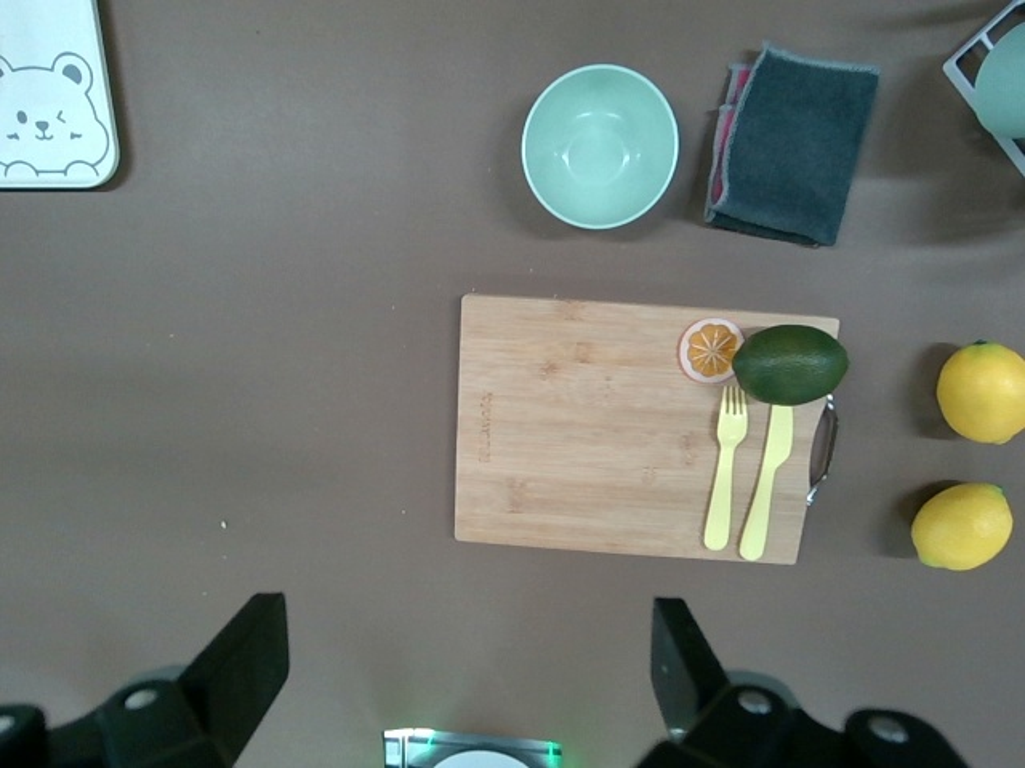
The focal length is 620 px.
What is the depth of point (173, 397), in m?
0.600
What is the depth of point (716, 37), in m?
0.498
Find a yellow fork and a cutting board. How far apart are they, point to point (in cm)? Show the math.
Yellow fork: at (731, 431), depth ≈ 55.2 cm
Cutting board: at (588, 448), depth ≈ 57.3 cm
Gap across the image ≈ 12.6 cm
Depth gap = 57.3 − 55.2 = 2.1 cm
Straight-line distance = √(gap across the image² + depth gap²) = √(12.6² + 2.1²) = 12.8 cm
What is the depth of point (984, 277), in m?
0.528
